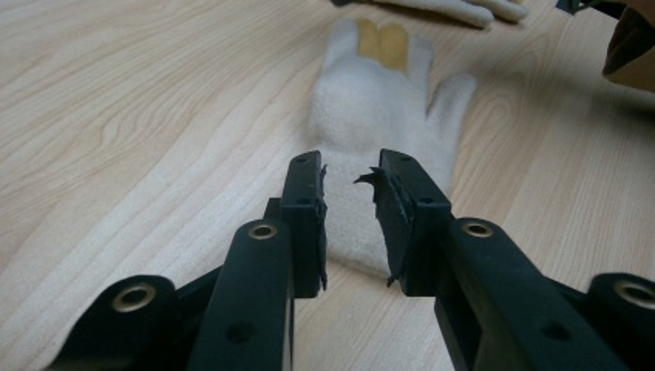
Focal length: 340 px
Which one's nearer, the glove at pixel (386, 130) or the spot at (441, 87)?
I'd say the glove at pixel (386, 130).

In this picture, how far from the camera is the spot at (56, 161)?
That's 165 mm.

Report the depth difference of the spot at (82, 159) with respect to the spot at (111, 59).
About -41 mm.

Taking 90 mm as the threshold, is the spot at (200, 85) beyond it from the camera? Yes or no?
Yes.

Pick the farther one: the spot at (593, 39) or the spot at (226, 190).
The spot at (593, 39) is the more distant one.

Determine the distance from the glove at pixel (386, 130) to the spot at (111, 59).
approx 176 mm

